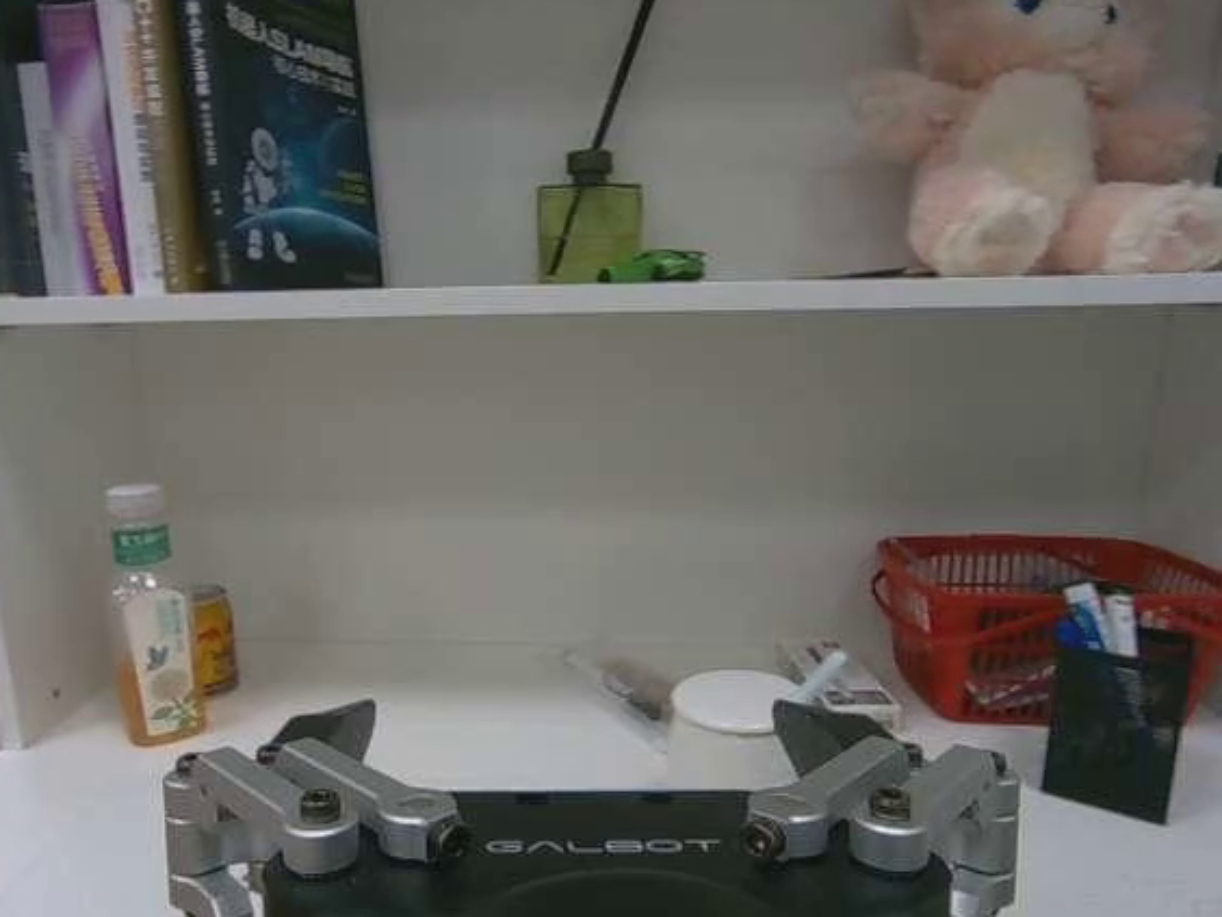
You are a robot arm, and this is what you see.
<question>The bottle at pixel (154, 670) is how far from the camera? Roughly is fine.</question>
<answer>660mm</answer>
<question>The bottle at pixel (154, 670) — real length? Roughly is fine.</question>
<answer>205mm</answer>
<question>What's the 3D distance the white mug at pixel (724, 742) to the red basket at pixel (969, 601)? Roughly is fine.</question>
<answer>274mm</answer>
